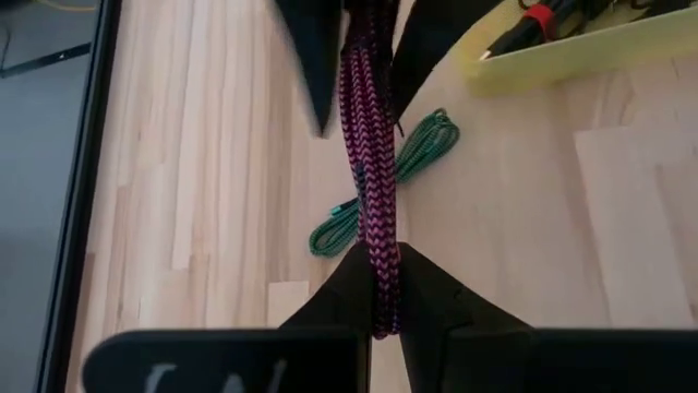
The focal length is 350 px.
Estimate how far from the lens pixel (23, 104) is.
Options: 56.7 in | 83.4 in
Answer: 83.4 in
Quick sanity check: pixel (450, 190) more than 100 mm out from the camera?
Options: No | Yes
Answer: Yes
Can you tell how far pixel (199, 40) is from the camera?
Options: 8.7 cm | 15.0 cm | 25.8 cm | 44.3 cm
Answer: 44.3 cm
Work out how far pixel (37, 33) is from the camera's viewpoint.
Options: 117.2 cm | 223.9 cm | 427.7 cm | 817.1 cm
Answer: 223.9 cm
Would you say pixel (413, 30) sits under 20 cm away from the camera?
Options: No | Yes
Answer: Yes
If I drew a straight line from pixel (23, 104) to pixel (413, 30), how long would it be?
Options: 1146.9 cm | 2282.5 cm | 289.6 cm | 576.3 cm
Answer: 289.6 cm
